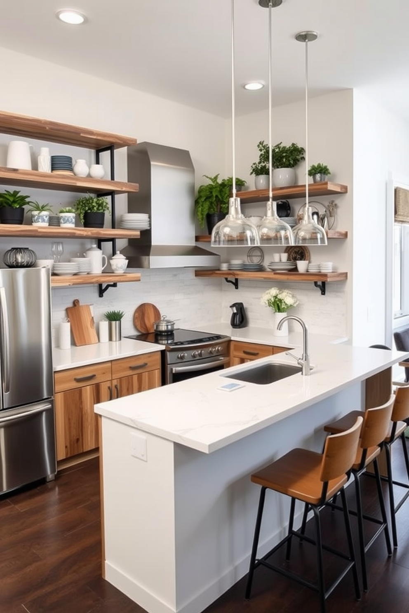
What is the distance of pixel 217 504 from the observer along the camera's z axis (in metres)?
2.32

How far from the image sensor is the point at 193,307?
5.32 meters

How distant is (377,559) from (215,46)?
3.41 metres

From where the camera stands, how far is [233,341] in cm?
469

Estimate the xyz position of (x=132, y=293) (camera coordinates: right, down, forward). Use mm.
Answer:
(-673, -118, 4695)

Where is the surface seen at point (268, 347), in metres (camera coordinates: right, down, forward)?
(0.56, 0.36, 4.40)

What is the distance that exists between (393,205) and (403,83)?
127 centimetres

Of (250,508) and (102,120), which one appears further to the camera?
(102,120)

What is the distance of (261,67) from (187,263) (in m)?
1.73

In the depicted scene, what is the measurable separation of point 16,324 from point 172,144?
8.42ft

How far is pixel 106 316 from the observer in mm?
4418

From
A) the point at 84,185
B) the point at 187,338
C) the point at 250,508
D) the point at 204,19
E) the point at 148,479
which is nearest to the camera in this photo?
the point at 148,479

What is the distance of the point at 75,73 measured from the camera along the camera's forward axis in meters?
4.06

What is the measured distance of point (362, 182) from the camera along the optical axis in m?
4.69

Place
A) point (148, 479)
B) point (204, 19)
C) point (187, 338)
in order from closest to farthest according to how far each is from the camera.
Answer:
1. point (148, 479)
2. point (204, 19)
3. point (187, 338)

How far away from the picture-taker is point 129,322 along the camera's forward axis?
184 inches

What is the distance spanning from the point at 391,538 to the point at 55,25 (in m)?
3.72

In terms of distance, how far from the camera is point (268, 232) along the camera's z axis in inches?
103

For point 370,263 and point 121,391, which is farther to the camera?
point 370,263

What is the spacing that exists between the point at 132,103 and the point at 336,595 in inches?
160

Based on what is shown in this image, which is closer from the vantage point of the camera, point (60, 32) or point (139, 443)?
point (139, 443)

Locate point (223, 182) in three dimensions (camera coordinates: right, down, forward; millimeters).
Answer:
(183, -1212, 4906)

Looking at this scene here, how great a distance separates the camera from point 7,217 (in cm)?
339
